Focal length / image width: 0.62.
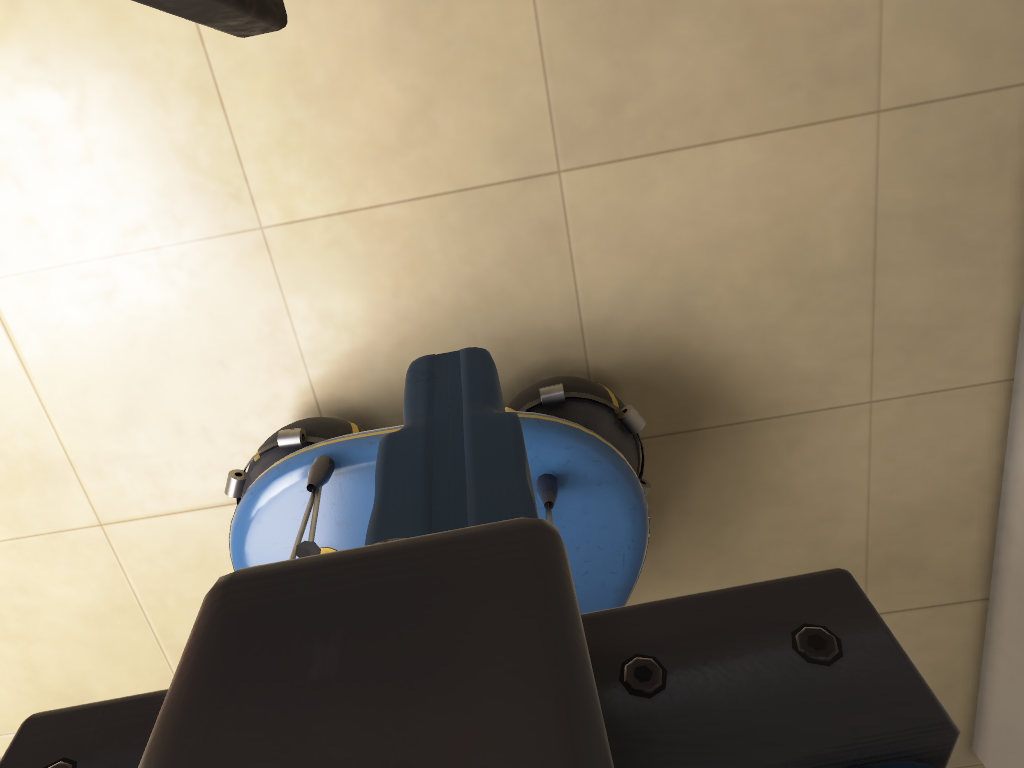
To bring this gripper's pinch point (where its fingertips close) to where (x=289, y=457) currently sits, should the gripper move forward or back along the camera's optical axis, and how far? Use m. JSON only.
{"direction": "forward", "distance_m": 0.663}

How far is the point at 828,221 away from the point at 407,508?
1014 millimetres

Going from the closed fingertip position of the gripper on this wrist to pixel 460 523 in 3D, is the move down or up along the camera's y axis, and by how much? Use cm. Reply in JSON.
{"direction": "down", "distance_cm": 1.8}

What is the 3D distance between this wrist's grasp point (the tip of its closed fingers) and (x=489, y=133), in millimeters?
834

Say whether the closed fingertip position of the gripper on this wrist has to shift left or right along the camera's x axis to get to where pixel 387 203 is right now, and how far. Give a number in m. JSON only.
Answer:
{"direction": "left", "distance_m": 0.171}

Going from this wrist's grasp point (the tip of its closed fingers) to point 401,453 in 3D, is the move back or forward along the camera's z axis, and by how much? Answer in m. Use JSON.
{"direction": "back", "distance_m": 0.040}

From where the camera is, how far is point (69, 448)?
1094 millimetres

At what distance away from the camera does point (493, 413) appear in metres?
0.125

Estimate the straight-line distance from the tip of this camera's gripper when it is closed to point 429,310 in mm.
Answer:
863

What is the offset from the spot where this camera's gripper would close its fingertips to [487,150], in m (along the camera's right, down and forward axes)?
(-0.022, -0.338, 0.760)

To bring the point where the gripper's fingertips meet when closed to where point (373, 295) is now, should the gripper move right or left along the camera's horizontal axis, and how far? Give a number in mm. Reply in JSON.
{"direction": "left", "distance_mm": 202}

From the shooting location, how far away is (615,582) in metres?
0.864

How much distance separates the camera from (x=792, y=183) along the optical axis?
36.78 inches

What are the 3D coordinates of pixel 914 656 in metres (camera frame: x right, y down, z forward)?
(0.790, 0.535, 1.259)

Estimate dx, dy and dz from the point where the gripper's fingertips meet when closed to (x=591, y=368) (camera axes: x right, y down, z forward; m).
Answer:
(0.142, -0.029, 0.882)

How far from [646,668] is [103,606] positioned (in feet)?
4.756

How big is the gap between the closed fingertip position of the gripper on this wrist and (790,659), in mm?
105

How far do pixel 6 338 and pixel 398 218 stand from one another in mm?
664

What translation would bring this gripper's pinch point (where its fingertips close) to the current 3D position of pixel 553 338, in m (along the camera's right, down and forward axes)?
(0.079, -0.076, 0.863)

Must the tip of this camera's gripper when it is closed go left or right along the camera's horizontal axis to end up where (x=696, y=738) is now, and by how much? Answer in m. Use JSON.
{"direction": "right", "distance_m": 0.030}
